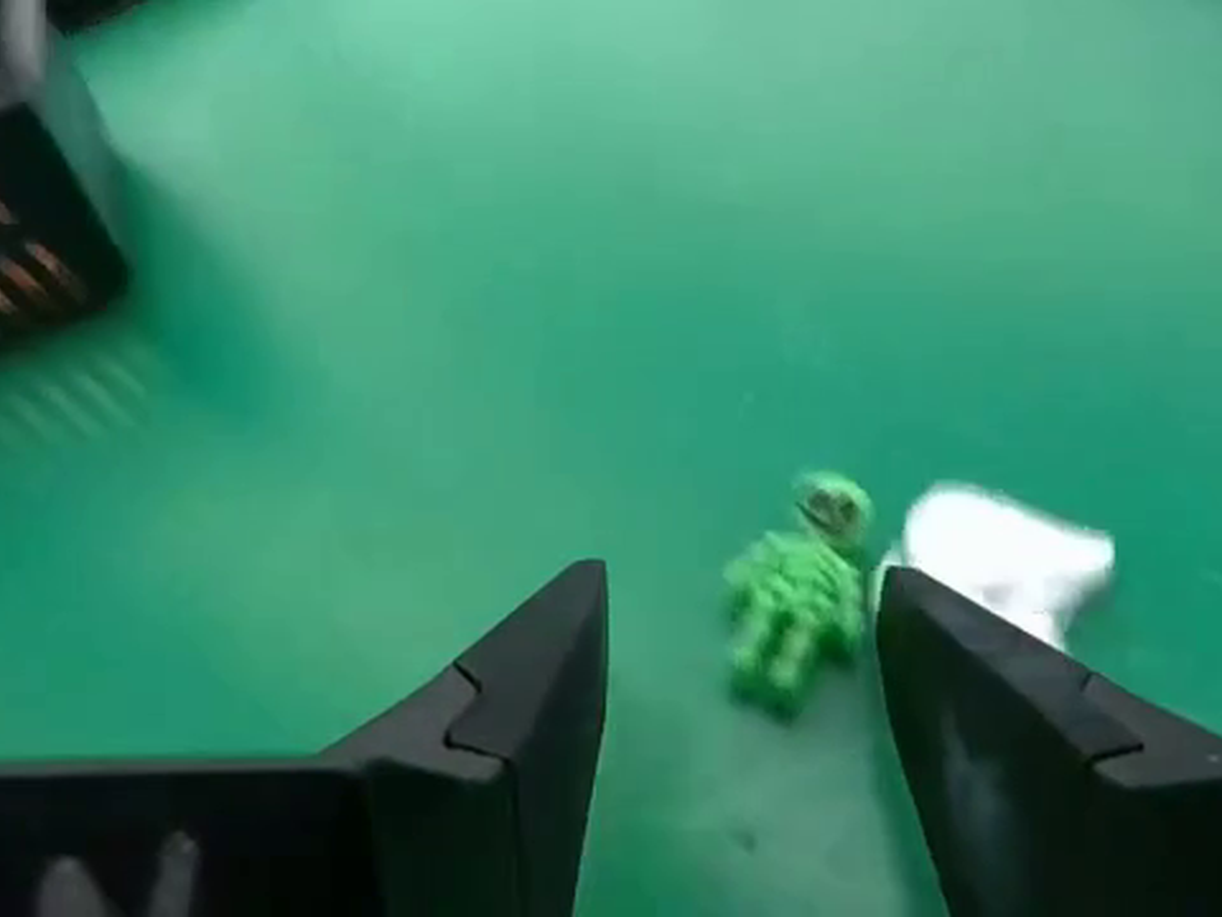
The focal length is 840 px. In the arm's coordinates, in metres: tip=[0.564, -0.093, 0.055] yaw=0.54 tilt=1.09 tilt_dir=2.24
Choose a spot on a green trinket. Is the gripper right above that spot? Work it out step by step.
Green trinket: pixel (793, 612)
Going straight down, the gripper lands at: (767, 678)
Error right in the image ≈ 0.005 m
Error up in the image ≈ 0.010 m
Image right, in the arm's axes = (cos(yaw), sin(yaw)) = (cos(0.54), sin(0.54)) = (0.858, 0.514)
Image up, in the arm's axes = (-sin(yaw), cos(yaw)) = (-0.514, 0.858)
Move = error right * image right + error up * image up = 0.005 * (0.858, 0.514) + 0.010 * (-0.514, 0.858) = (-0.001, 0.011) m
Goal = tip + move = (0.564, -0.093) + (-0.001, 0.011) = (0.563, -0.082) m
Length of the move = sqrt((-0.001)^2 + 0.011^2) = 0.011 m
Lined up (within 0.02 m)? 0.011 < 0.02, so yes
